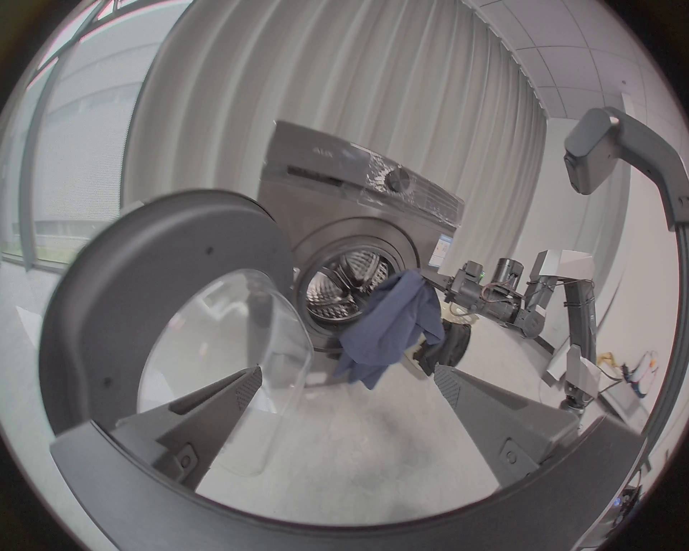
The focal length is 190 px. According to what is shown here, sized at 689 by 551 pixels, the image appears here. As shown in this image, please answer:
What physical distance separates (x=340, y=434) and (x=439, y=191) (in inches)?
34.97

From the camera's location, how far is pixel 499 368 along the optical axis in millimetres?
1118

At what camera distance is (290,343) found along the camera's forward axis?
0.32 m

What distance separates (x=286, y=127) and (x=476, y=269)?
19.19 inches

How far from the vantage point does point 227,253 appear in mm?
166

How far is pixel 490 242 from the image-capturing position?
158.8 centimetres

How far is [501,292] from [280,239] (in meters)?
0.43

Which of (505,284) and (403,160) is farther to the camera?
(403,160)

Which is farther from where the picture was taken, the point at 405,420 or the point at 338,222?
the point at 405,420

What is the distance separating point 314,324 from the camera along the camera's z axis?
22.12 inches

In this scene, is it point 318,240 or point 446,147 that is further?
point 446,147

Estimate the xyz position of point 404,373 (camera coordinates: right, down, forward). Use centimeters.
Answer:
(33.5, 54.0, 92.9)

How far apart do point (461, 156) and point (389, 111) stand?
64.5 cm

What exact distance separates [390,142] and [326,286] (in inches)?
32.67

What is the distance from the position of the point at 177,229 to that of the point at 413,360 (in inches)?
46.08

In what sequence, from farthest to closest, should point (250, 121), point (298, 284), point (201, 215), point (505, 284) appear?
1. point (250, 121)
2. point (298, 284)
3. point (505, 284)
4. point (201, 215)

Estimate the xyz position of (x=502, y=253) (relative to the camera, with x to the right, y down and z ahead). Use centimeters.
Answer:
(186.5, -26.0, 177.1)

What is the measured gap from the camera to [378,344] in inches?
16.75

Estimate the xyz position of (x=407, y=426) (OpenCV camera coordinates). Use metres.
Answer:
(0.273, 0.646, 0.638)

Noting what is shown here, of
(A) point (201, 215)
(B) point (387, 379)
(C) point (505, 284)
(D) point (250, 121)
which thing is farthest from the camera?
(B) point (387, 379)

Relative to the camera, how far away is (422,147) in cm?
92.0

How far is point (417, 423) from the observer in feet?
2.14

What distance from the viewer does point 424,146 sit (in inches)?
36.11
